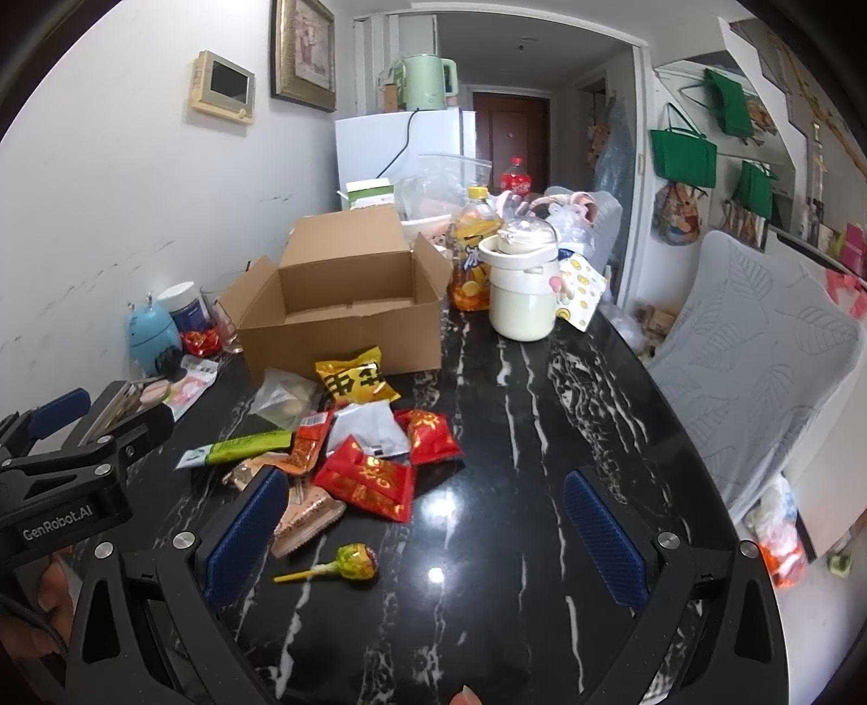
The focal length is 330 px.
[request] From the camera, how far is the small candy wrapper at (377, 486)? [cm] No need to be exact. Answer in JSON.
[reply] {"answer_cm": 24}
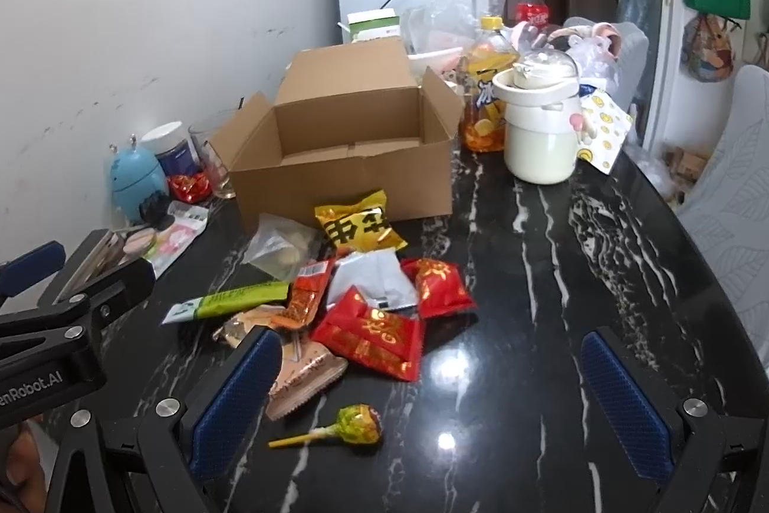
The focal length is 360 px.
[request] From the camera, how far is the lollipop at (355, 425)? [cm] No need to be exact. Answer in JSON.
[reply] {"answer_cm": 19}
